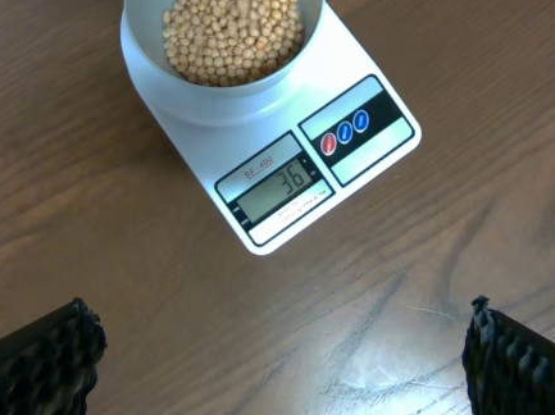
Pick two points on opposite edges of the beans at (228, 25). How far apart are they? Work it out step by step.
Physical size: about 9.4 cm
Edge pixels: (164, 44), (298, 5)
Apparent size = sqrt((298 - 164)^2 + (44 - 5)^2) = 140 px
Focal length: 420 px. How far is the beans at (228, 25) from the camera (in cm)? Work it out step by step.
Depth = focal length * physical size / apparent size = 420 * 9.4 / 140 = 28.2 cm
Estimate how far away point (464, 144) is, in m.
0.315
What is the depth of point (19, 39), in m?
0.333
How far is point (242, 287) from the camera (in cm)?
30.1
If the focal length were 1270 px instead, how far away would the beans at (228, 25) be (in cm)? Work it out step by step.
Depth = focal length * physical size / apparent size = 1270 * 9.4 / 140 = 85.3 cm
